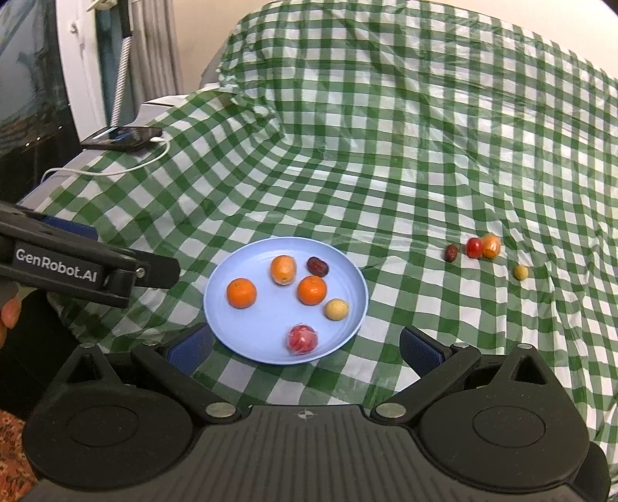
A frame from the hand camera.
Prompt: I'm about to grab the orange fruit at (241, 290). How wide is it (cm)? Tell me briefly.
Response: roughly 3.7 centimetres

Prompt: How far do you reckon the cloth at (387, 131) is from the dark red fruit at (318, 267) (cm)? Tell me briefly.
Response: Around 40.6 centimetres.

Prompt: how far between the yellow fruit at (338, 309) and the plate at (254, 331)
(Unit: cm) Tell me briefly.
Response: ~10.2 centimetres

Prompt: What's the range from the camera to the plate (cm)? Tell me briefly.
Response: It's 32.8 centimetres away.

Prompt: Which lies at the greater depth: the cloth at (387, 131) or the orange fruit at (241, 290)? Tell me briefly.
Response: The cloth, by depth.

